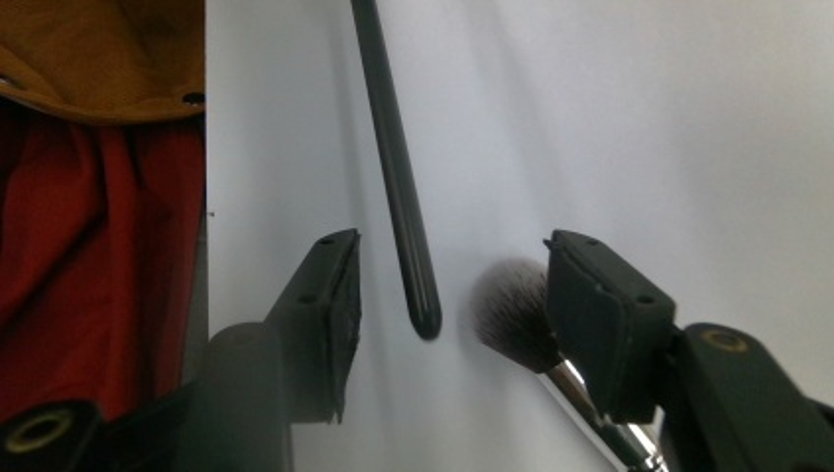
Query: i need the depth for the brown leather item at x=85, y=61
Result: ~23.7 cm
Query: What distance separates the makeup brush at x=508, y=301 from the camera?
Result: ~14.1 cm
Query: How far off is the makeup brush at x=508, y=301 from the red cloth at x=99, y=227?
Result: ~21.1 cm
